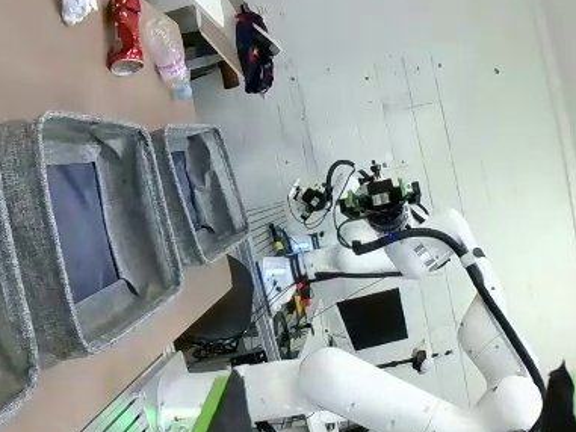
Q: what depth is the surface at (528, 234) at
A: 3.36 metres.
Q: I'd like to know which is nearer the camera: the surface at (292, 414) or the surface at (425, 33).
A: The surface at (292, 414).
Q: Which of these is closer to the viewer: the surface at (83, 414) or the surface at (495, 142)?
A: The surface at (83, 414).
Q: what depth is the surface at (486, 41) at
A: 3.32 metres.
